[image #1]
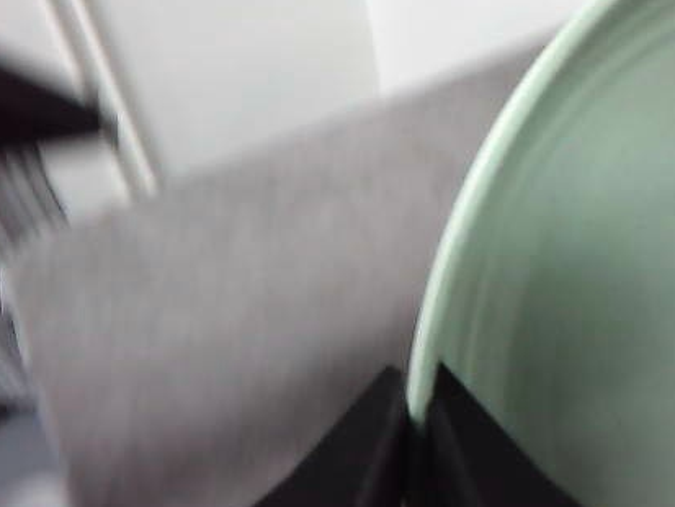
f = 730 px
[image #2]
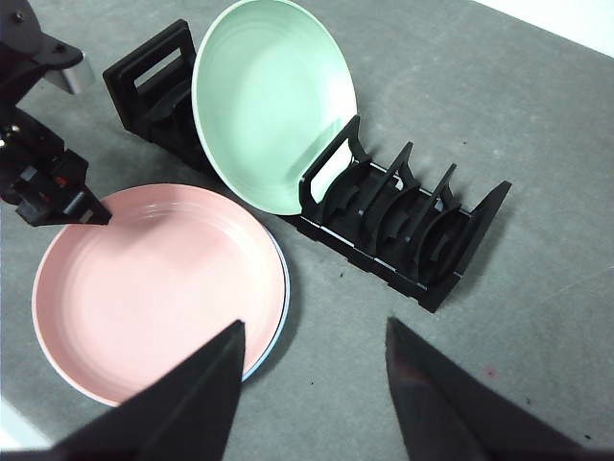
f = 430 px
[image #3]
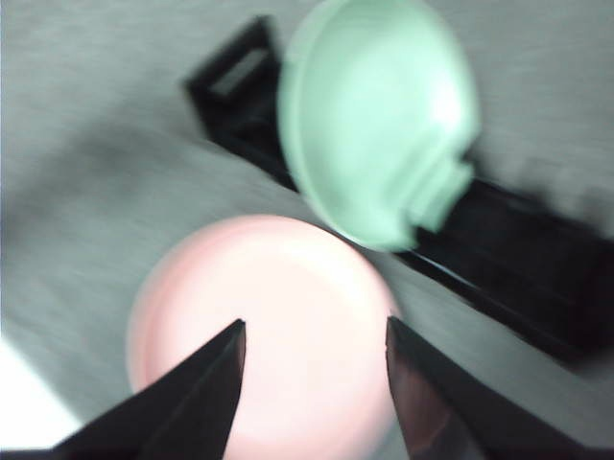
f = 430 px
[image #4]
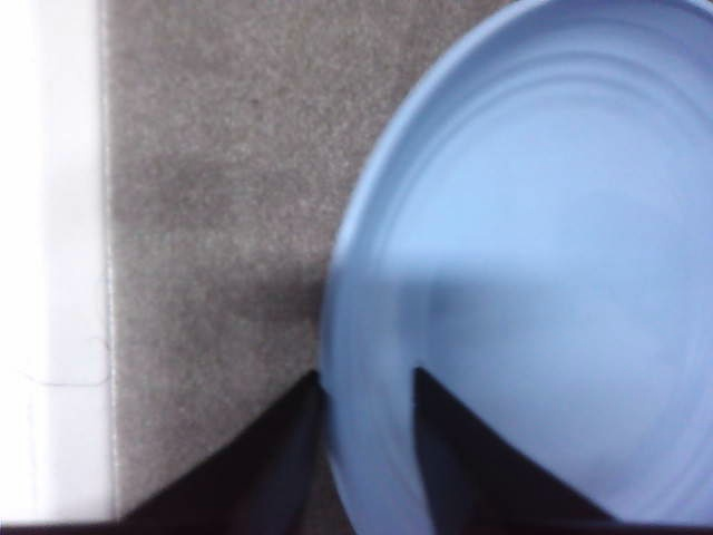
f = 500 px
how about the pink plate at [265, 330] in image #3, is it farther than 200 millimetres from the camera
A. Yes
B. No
A.
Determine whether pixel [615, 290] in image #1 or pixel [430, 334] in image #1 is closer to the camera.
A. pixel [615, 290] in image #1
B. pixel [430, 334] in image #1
B.
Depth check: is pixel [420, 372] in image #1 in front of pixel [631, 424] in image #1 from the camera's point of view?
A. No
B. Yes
B.
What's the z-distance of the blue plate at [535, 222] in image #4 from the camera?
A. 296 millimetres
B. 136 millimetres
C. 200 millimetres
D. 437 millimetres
B.
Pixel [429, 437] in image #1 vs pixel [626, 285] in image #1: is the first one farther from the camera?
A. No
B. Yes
A.
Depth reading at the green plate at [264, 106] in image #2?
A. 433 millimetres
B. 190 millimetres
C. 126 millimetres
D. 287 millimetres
A.
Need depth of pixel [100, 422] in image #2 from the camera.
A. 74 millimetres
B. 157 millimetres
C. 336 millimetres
A.
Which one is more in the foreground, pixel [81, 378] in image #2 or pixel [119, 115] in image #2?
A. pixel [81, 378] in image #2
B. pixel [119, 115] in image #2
A.
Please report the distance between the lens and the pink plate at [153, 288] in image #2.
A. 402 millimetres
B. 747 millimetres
A.
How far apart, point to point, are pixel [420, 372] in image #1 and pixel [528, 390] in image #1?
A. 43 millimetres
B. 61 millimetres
A.
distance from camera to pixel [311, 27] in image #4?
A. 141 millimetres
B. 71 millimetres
A.
